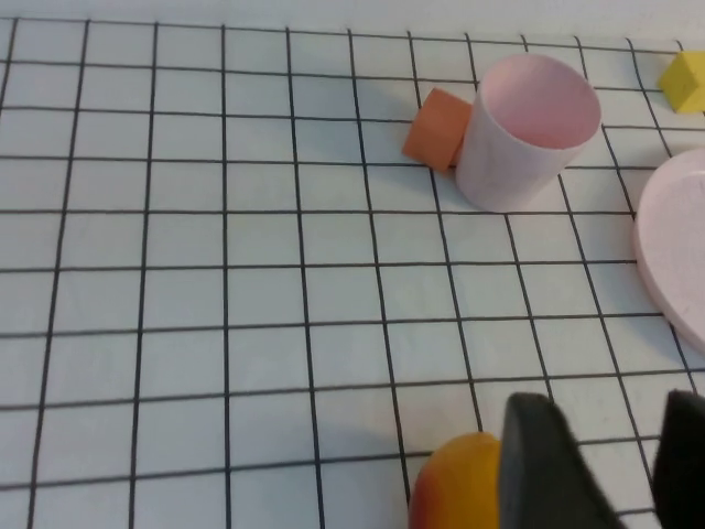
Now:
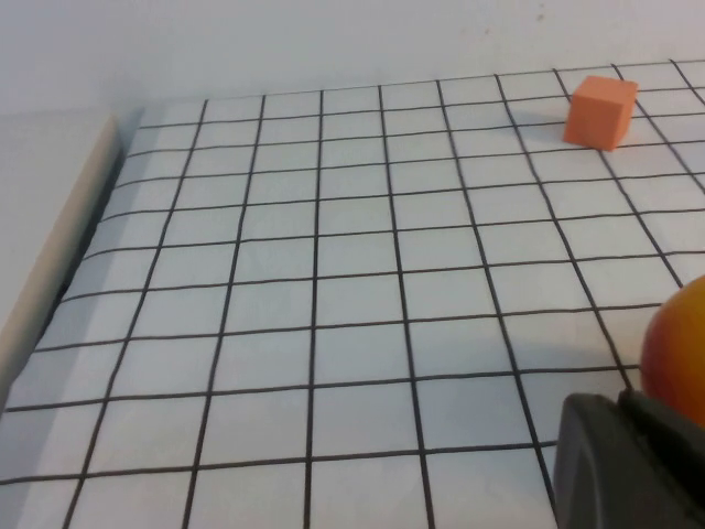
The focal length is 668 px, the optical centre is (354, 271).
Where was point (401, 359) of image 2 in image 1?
[219, 444]
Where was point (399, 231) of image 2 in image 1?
[229, 269]
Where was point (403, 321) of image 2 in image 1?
[224, 394]
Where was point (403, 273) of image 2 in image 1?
[229, 329]
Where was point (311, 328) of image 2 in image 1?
[134, 402]
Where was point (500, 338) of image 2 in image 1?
[309, 419]
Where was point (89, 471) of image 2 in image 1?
out of view
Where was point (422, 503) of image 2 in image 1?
out of view
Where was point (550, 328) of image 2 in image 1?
[352, 407]
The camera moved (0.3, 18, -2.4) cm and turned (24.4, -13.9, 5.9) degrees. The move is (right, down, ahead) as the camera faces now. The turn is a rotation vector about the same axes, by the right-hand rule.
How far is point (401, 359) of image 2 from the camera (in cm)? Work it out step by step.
Same point in image 1: (219, 444)
Lens distortion: small
Corrected for the turn = (219, 444) rotated by (-24.4, 13.9, -5.9) degrees = (412, 812)
Parallax in y = 812 - 359 = 453 px
Pixels from centre = 812 - 271 = 541 px
Depth = (focal length * move down - pixels from centre * move ahead) / parallax = (668 * 18 - 541 * (-2.4)) / 453 = (12024 - (-1298.4)) / 453 = 13322.4 / 453 = 29.4 cm
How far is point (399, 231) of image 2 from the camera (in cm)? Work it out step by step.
Same point in image 1: (229, 269)
Lens distortion: small
Corrected for the turn = (229, 269) rotated by (-24.4, 13.9, -5.9) degrees = (407, 576)
Parallax in y = 576 - 231 = 345 px
Pixels from centre = 576 - 271 = 305 px
Depth = (focal length * move down - pixels from centre * move ahead) / parallax = (668 * 18 - 305 * (-2.4)) / 345 = (12024 - (-732)) / 345 = 12756 / 345 = 37.0 cm
